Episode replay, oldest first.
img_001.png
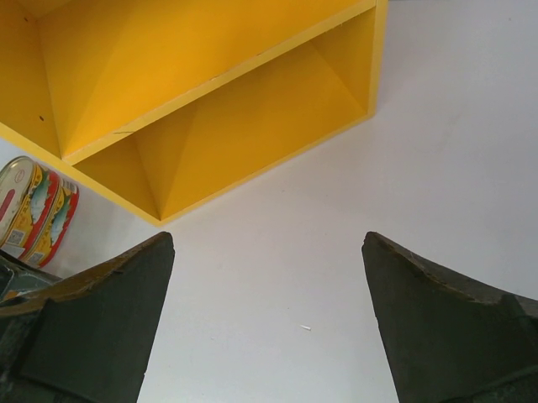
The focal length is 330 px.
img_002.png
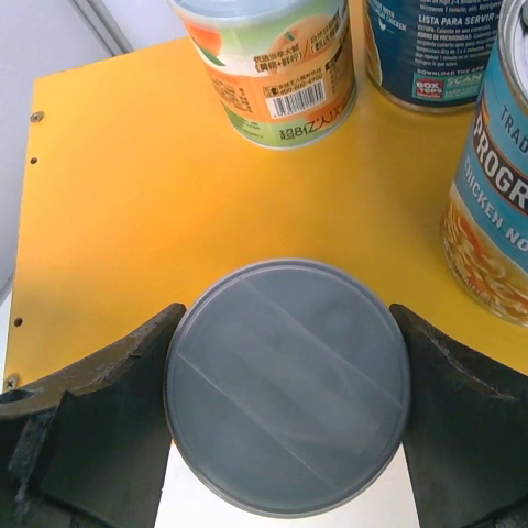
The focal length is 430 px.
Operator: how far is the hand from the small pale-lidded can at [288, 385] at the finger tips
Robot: About 43 millimeters
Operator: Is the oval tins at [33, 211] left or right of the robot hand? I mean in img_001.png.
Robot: Left
